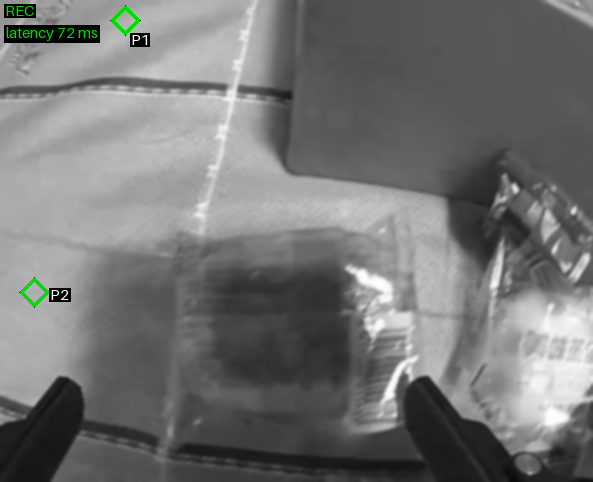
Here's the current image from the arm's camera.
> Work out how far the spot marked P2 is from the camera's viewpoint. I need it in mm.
147 millimetres
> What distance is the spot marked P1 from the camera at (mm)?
189 millimetres
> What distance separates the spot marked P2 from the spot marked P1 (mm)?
162 millimetres
